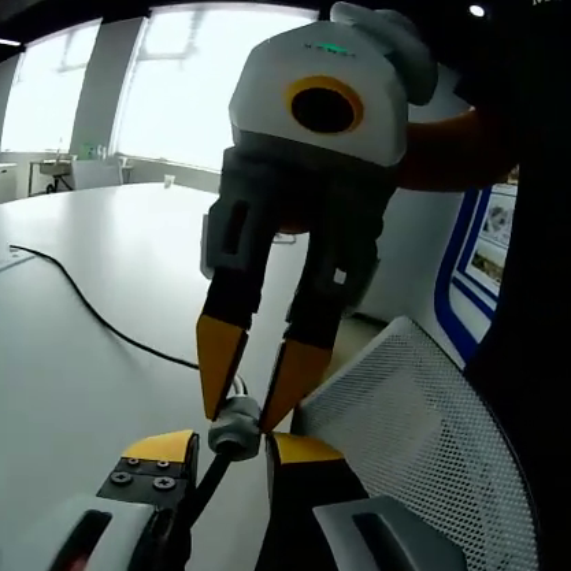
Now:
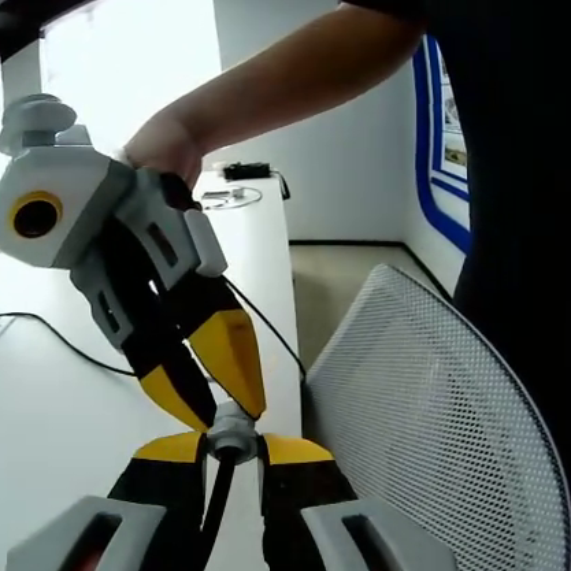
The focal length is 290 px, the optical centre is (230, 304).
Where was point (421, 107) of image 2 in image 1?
[464, 211]
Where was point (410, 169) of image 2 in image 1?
[435, 265]
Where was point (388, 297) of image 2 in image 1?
[402, 344]
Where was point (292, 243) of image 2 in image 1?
hidden
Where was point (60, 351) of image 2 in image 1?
[71, 301]
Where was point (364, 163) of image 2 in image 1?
[396, 245]
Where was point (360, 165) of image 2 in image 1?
[391, 245]
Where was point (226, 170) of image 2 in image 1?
hidden
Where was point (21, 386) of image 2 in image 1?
[21, 316]
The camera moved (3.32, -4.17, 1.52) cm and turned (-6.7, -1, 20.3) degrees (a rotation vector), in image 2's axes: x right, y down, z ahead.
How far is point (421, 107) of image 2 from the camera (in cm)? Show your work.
Match in image 1: (464, 211)
Lens distortion: too large to triangulate
Estimated depth ≈ 131.6 cm
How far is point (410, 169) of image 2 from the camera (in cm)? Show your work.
Match in image 1: (435, 265)
Lens distortion: too large to triangulate
Estimated depth ≈ 189.5 cm
